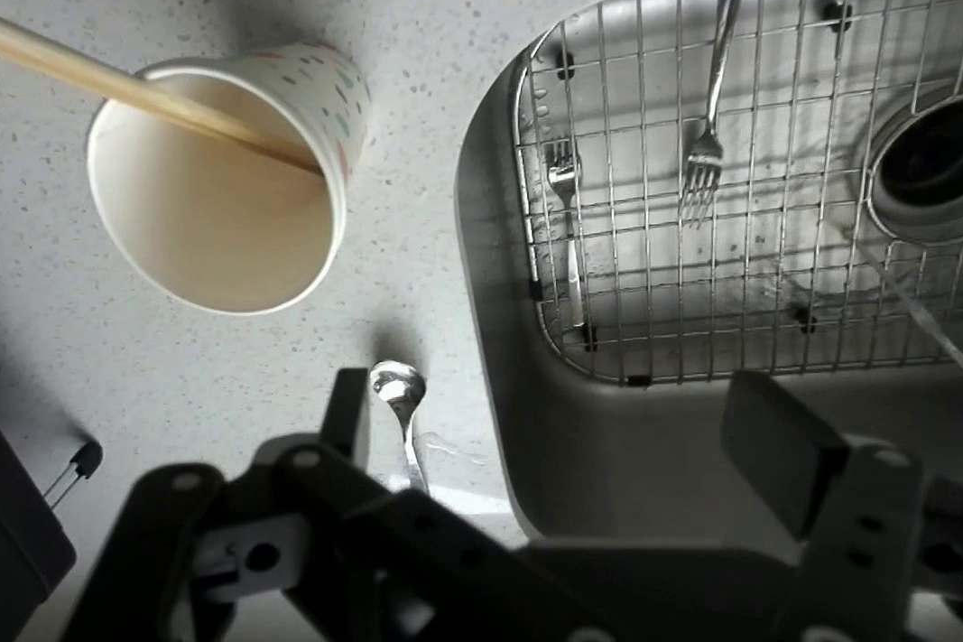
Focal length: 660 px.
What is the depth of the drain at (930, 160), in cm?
53.2
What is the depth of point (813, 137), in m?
0.510
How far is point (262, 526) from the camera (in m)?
0.112
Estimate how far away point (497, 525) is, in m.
0.460
